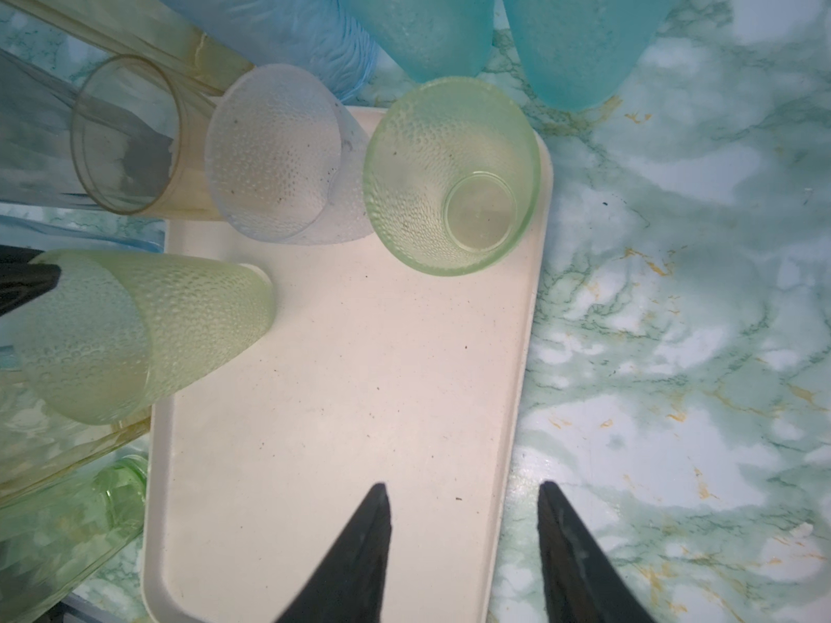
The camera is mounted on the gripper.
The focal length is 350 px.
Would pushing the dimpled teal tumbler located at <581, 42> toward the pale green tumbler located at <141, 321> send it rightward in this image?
no

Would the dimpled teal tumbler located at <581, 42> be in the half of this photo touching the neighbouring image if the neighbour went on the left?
no

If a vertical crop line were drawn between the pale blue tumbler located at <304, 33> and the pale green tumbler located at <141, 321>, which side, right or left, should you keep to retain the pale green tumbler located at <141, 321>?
left

